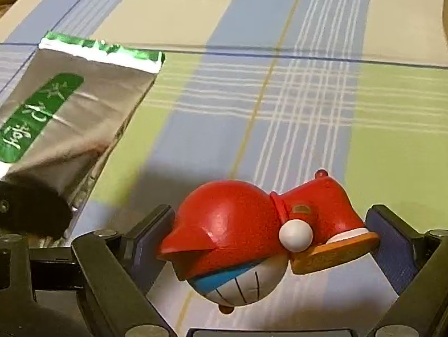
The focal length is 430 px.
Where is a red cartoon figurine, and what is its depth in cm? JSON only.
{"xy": [232, 239], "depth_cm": 11.5}
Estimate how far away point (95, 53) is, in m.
0.213
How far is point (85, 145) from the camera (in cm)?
18.2
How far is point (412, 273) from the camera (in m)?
0.096
